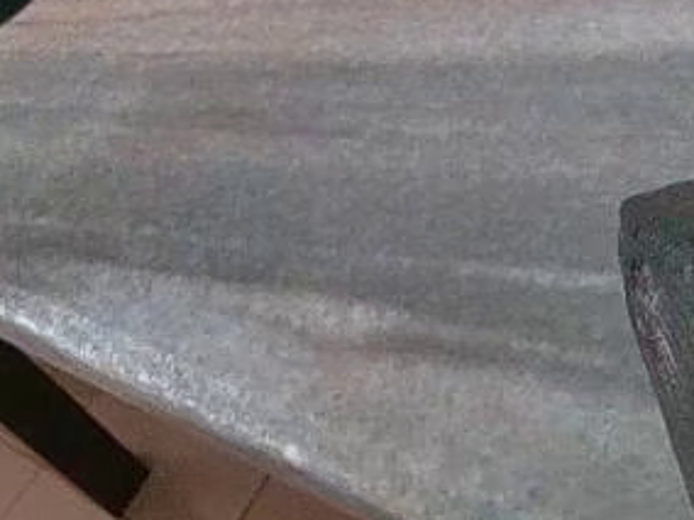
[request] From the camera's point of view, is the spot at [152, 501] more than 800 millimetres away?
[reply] yes
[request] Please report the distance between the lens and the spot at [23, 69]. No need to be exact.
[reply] roughly 248 millimetres
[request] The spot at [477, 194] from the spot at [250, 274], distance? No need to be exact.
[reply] roughly 40 millimetres
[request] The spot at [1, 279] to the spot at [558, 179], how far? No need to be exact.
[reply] roughly 112 millimetres
